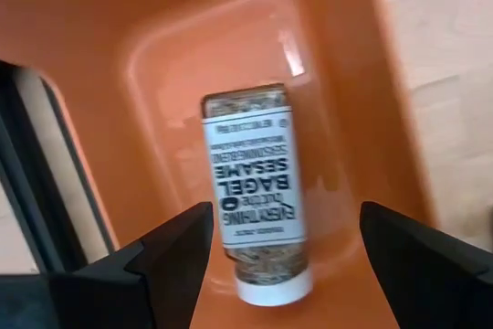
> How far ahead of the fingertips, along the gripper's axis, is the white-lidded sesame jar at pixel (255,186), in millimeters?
29 mm
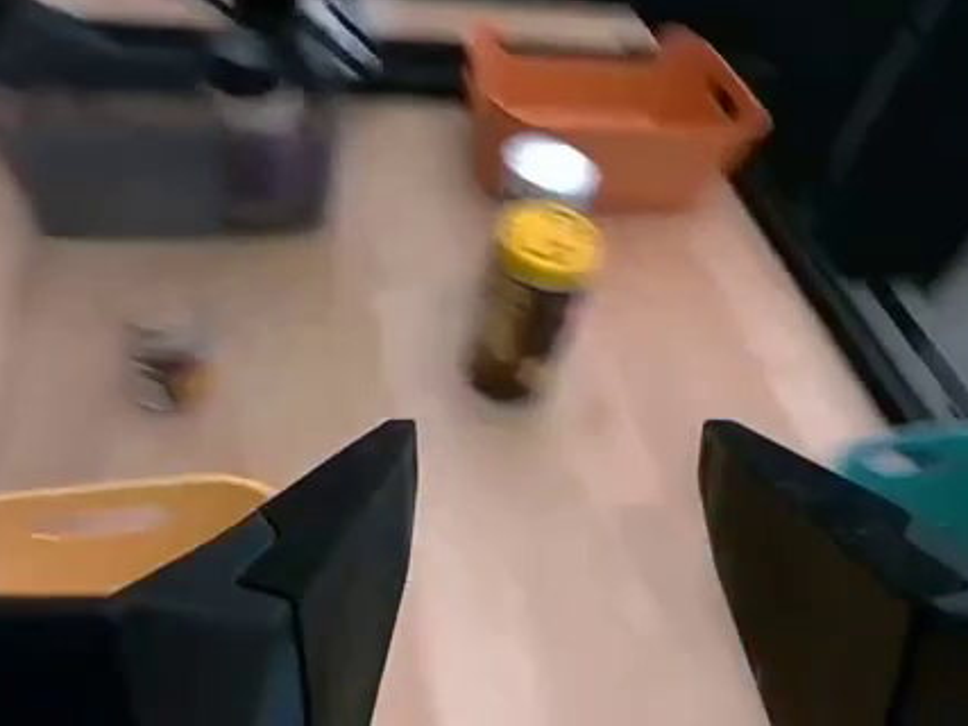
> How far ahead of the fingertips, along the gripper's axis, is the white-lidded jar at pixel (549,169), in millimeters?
291 mm
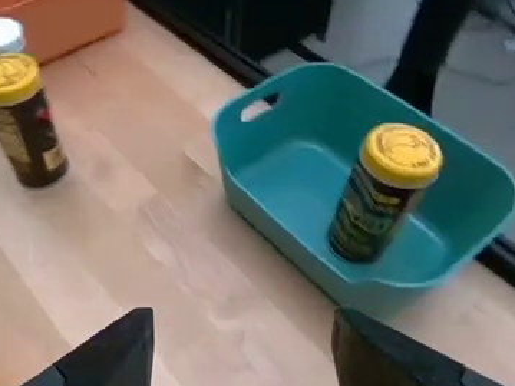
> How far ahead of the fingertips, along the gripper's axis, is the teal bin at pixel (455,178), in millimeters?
261 mm
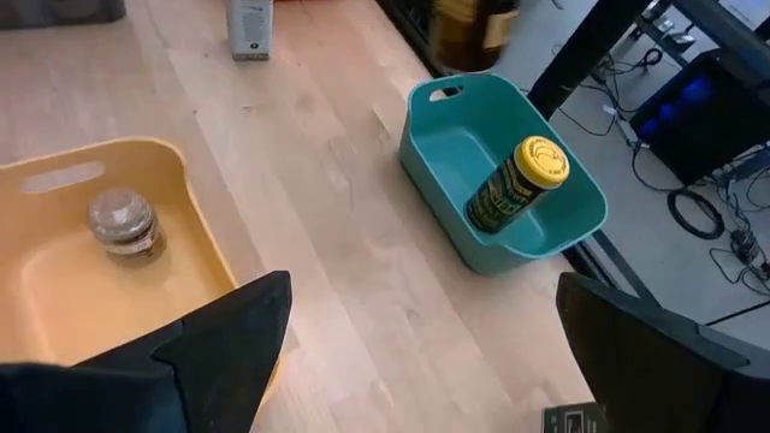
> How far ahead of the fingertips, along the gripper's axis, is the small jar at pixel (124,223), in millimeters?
144 mm
